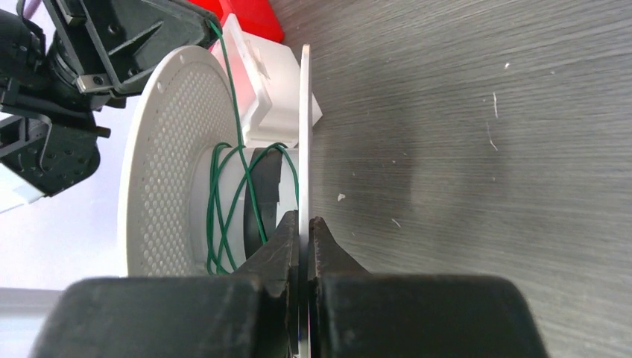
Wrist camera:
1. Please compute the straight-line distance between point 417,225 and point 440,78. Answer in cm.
11.3 cm
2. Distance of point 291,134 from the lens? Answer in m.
0.332 m
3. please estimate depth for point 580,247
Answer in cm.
17.9 cm
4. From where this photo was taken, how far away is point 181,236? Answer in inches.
5.9 in
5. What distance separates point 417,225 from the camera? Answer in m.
0.254 m
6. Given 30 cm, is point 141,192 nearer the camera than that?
Yes
